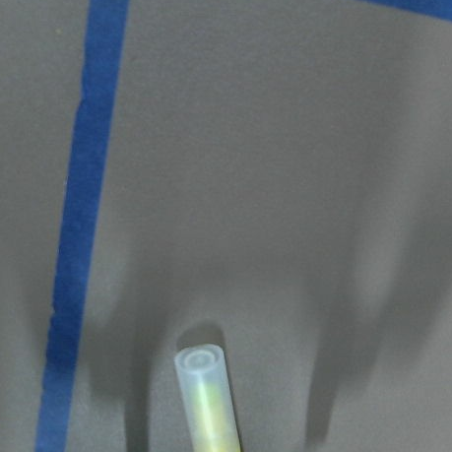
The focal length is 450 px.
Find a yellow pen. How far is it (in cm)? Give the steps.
Position in the image: (201, 364)
Opposite edges: (185, 412), (232, 404)
Size in the image = sqrt((232 - 185)^2 + (412 - 404)^2) = 48 px
Actual size ≈ 1.5 cm
Depth = focal length * actual size / size in the image = 450 * 1.5 / 48 = 14.1 cm
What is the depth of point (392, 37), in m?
0.13
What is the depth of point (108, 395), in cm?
15.5
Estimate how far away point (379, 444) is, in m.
0.17
